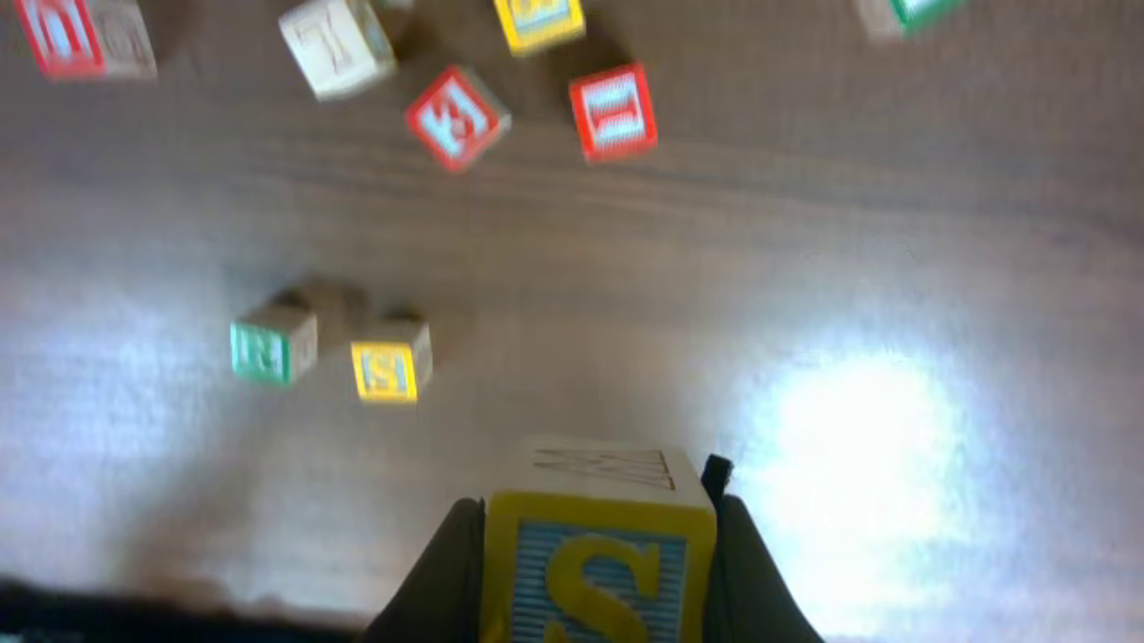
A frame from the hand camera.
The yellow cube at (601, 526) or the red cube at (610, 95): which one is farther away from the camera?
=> the red cube
